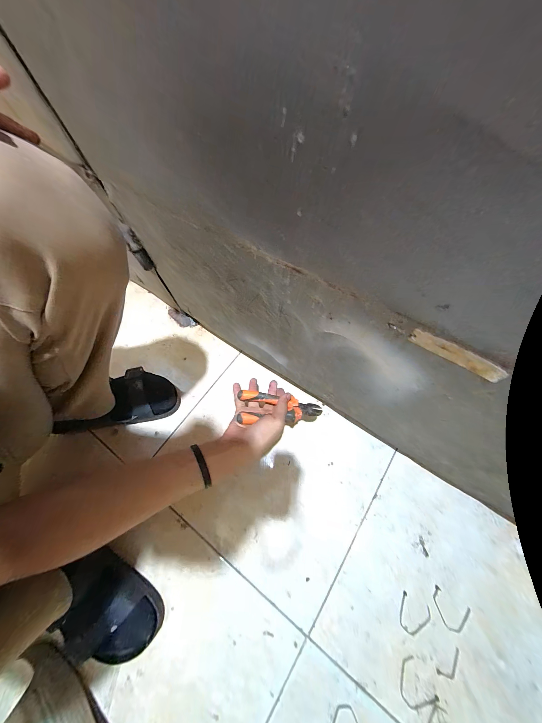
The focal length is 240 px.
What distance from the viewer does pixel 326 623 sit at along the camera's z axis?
1.266 ft

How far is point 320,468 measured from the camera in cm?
47.1

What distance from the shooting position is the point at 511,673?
35.8cm

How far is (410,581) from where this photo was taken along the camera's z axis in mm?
405

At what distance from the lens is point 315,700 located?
35.1 centimetres

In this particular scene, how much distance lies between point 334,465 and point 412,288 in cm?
40.1

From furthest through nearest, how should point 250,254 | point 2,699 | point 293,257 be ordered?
point 2,699 → point 250,254 → point 293,257

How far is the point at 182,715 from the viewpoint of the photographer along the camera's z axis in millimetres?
351

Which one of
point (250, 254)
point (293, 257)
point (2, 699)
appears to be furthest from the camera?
point (2, 699)

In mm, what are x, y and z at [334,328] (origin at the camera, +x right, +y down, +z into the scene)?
(72, -37, 268)

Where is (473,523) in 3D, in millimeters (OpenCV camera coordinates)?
(370, 296, 434)

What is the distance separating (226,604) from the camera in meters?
0.397

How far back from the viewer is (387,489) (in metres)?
0.460

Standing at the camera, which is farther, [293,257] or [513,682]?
[513,682]

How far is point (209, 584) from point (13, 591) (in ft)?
0.864

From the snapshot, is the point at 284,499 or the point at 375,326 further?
the point at 284,499

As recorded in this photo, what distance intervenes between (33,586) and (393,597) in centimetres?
51.1

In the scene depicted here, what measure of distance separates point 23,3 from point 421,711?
34.80 inches

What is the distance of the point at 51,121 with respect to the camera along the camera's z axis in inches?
10.53

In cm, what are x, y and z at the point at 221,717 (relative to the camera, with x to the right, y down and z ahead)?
(-7.2, 52.1, 34.7)

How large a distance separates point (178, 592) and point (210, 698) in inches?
5.47

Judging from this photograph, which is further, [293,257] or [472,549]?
[472,549]

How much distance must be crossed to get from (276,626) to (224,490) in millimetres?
218
